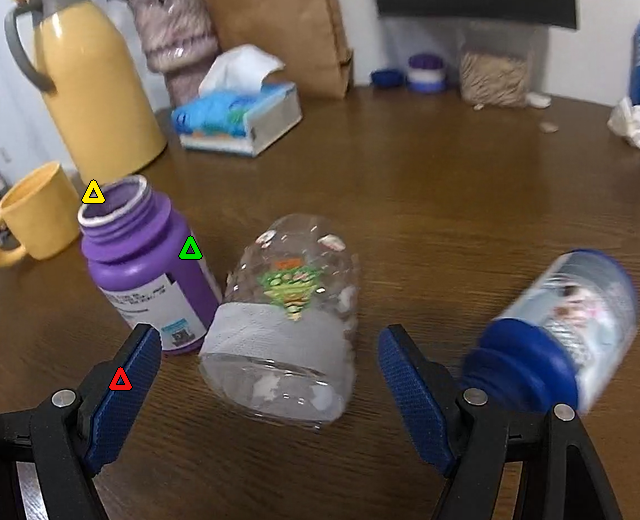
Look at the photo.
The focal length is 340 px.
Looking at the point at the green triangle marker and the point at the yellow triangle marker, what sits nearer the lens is the point at the green triangle marker.
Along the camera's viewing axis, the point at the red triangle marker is 8 centimetres out.
